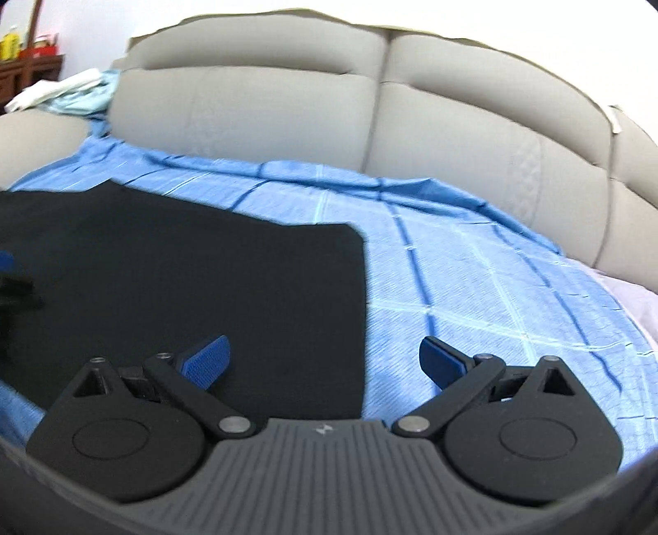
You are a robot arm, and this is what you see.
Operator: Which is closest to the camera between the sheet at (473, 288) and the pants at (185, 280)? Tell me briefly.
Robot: The pants, I think.
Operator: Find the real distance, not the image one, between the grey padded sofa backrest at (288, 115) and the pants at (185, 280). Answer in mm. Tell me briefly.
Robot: Around 467 millimeters, point to point.
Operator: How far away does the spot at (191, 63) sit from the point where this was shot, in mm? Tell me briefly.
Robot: About 559 millimeters.
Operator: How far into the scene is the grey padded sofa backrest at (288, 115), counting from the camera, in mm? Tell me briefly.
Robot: The depth is 545 millimeters.
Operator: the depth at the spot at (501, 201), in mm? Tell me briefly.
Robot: Around 523 millimeters.
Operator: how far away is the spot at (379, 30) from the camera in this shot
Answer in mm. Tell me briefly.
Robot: Looks like 527 millimeters.
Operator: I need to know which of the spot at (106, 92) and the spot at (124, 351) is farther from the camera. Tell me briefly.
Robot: The spot at (106, 92) is farther.
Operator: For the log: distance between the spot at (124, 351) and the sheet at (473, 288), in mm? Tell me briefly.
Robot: My estimate is 297 millimeters.
